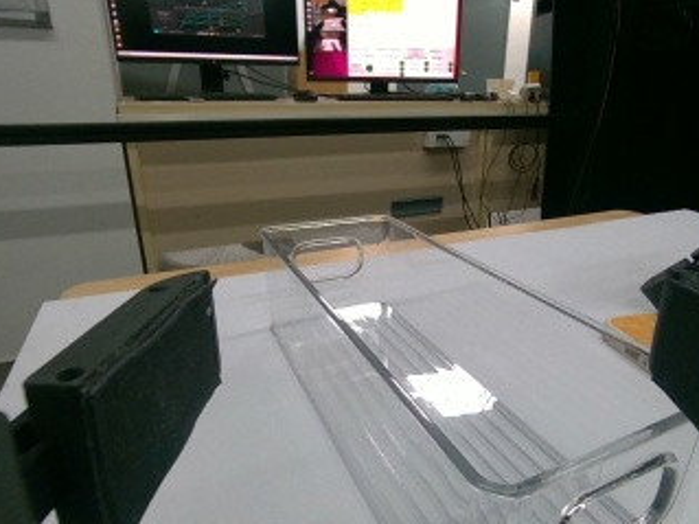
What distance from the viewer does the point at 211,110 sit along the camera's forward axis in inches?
53.05

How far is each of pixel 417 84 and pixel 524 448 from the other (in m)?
1.90

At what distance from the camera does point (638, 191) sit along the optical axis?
1556mm

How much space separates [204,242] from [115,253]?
0.25m

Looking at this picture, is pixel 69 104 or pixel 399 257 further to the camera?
pixel 69 104

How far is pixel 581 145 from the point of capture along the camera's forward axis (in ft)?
4.82

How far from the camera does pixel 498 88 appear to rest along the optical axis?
196.7 cm

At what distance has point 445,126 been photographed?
4.238ft

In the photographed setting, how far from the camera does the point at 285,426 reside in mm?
256

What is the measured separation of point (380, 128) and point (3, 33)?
34.80 inches

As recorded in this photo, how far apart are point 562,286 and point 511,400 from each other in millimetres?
194

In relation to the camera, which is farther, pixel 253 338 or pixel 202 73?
pixel 202 73

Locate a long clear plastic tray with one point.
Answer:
(327, 255)

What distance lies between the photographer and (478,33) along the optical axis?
3487mm

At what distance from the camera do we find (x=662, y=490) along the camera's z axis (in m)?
0.15

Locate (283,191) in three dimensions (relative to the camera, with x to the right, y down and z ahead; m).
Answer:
(-0.205, -0.222, 1.522)

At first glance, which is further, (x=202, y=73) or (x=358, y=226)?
(x=202, y=73)

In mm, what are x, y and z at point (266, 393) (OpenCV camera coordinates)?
(-48, 77, 282)
